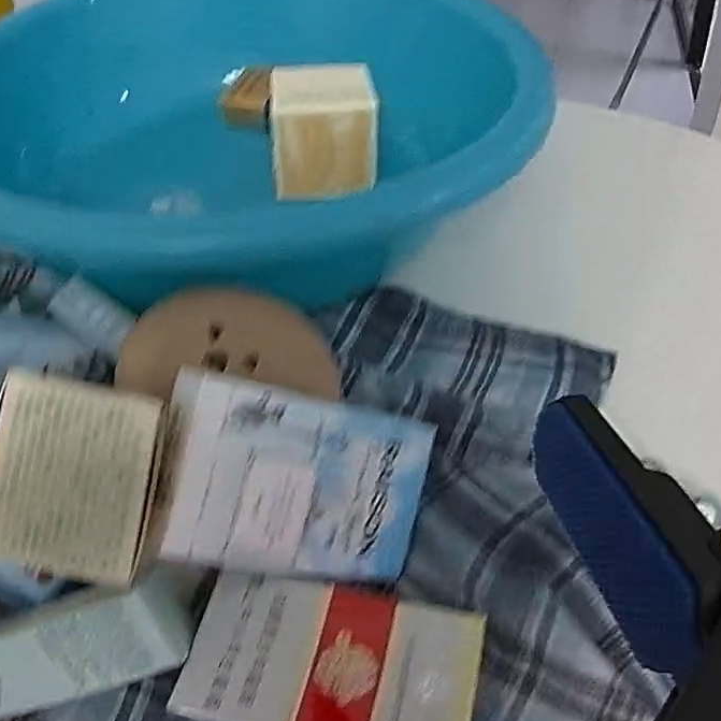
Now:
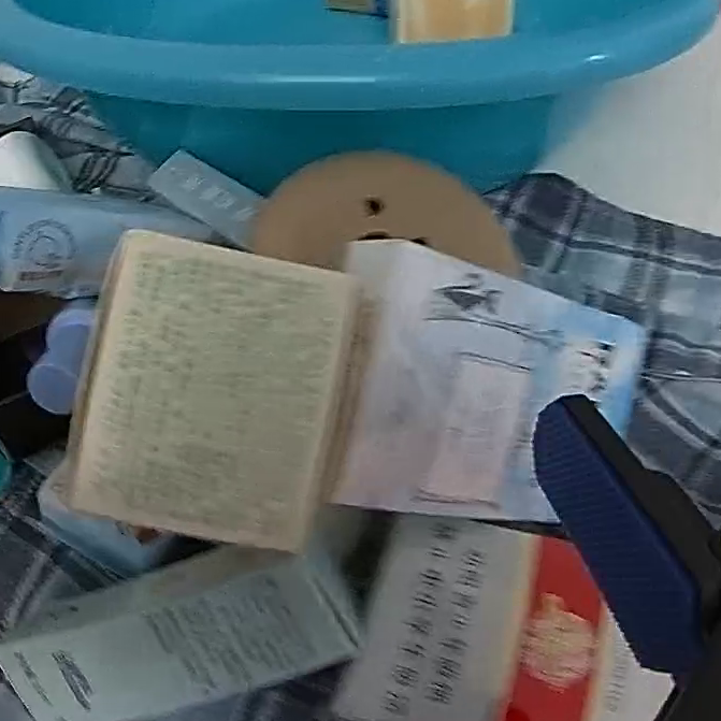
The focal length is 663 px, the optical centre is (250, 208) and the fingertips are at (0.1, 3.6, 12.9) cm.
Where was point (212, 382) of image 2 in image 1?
[64, 474]
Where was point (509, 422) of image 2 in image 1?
[302, 504]
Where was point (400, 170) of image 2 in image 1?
[242, 302]
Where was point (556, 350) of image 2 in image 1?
[341, 451]
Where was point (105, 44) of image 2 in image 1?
[6, 211]
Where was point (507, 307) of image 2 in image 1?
[296, 419]
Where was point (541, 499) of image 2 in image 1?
[333, 560]
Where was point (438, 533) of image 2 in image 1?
[249, 581]
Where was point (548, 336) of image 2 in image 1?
[333, 440]
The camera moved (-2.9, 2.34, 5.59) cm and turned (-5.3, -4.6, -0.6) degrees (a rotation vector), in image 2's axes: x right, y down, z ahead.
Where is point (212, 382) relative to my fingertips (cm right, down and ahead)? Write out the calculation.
Same point in image 1: (64, 474)
Lens distortion: too large to triangulate
Depth ≈ 10.7 cm
Right of the camera = (x - centre x) × depth / focal length = (212 - 250) × 10.7 / 663 = -0.6 cm
Down from the camera = (y - centre y) × depth / focal length = (382 - 208) × 10.7 / 663 = 2.8 cm
Offset = (right, down, depth) - fingertips = (-0.6, 2.8, 10.7) - (0.1, 3.6, 12.9) = (-0.7, -0.8, -2.2) cm
Between the fingers? maybe
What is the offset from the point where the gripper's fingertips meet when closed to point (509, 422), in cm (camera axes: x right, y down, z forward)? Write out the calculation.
Same point in image 1: (302, 504)
Lens distortion: too large to triangulate
Depth ≈ 13.6 cm
Right of the camera ≈ 5.9 cm
Down from the camera ≈ 4.8 cm
Offset = (right, down, depth) - fingertips = (5.9, 4.8, 13.6) - (0.1, 3.6, 12.9) = (5.8, 1.2, 0.7) cm
Between the fingers? no
